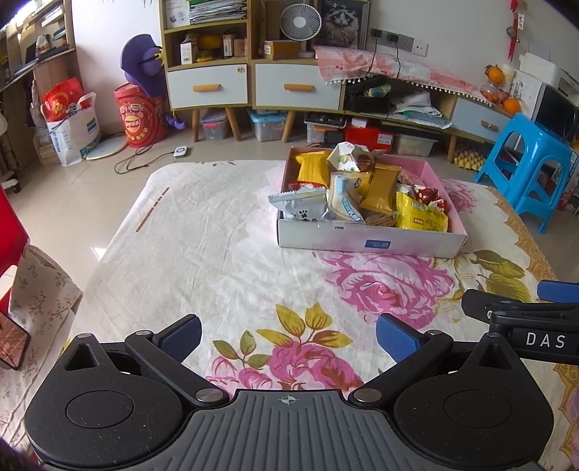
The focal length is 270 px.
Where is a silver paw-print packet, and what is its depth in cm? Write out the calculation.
Position in the image: (300, 207)
Opposite edges: (276, 208), (326, 203)
Size in the image = sqrt((326 - 276)^2 + (208 - 203)^2) = 50 px
True size: about 5.6 cm
Depth = focal length * true size / size in the image = 270 * 5.6 / 50 = 30.2 cm
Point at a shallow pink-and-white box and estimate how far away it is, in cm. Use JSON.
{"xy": [369, 242], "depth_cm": 32.5}
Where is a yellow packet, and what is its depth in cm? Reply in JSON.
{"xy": [422, 217], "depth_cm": 32.3}
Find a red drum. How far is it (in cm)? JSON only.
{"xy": [139, 116], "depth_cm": 110.6}
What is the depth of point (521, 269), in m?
0.328
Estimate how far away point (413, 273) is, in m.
0.319
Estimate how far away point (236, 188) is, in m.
0.431
